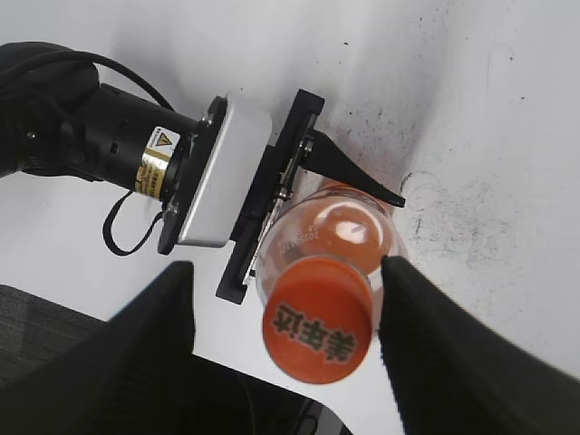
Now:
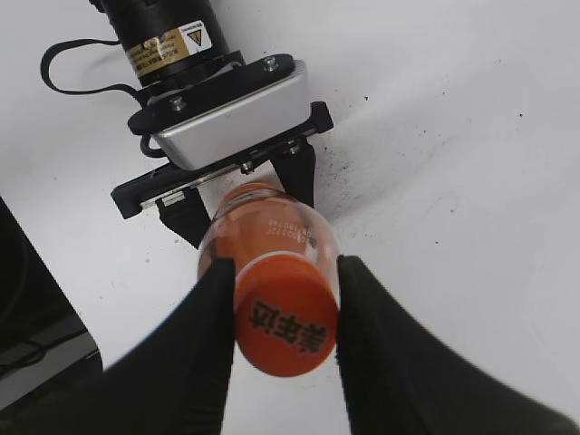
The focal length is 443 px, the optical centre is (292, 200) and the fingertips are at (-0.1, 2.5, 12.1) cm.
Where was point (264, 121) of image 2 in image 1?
[240, 164]
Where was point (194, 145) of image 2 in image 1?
[207, 227]
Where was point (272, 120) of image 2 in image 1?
[246, 156]
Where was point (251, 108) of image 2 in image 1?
[220, 163]
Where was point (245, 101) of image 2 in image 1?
[212, 164]
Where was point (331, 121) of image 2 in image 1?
[319, 97]
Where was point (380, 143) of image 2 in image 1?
[392, 66]
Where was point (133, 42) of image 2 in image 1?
[133, 182]
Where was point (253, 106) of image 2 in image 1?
[220, 161]
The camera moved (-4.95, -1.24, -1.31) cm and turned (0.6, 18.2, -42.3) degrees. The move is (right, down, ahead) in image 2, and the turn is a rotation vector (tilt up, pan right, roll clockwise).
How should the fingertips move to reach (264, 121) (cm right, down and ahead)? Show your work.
In image 1: (240, 164)
Lens distortion: small
Without the rotation = (240, 164) rotated by (-0.6, -18.2, 42.3) degrees = (141, 86)
Disparity in x = 141 - 264 = -123 px
Pixels from centre = 141 - 292 = -151 px
Depth = (focal length * move right - pixels from centre * move ahead) / disparity = (443 * (-4.95) - (-151) * (-1.31)) / (-123) = (-2192.85 - 197.81) / (-123) = -2390.66 / (-123) = 19.4 cm
Right of the camera = (x - centre x) * depth / focal length = (264 - 292) * 19.4 / 443 = -1.2 cm
Down from the camera = (y - centre y) * depth / focal length = (121 - 200) * 19.4 / 443 = -3.5 cm
From the fingertips = (right, down, depth) - fingertips = (-1.2, -3.5, 19.4) - (-0.1, 2.5, 12.1) = (-1.1, -6.0, 7.3) cm
Would closing now pinch that exact spot? no
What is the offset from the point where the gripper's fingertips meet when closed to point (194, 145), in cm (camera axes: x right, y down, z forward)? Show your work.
In image 1: (207, 227)
Lens distortion: small
Without the rotation = (207, 227) rotated by (-0.6, -18.2, 42.3) degrees = (62, 109)
Disparity in x = 62 - 194 = -132 px
Pixels from centre = 62 - 292 = -230 px
Depth = (focal length * move right - pixels from centre * move ahead) / disparity = (443 * (-4.95) - (-230) * (-1.31)) / (-132) = (-2192.85 - 301.3) / (-132) = -2494.15 / (-132) = 18.9 cm
Right of the camera = (x - centre x) * depth / focal length = (194 - 292) * 18.9 / 443 = -4.2 cm
Down from the camera = (y - centre y) * depth / focal length = (145 - 200) * 18.9 / 443 = -2.3 cm
From the fingertips = (right, down, depth) - fingertips = (-4.2, -2.3, 18.9) - (-0.1, 2.5, 12.1) = (-4.1, -4.8, 6.8) cm
Would closing now pinch that exact spot? no
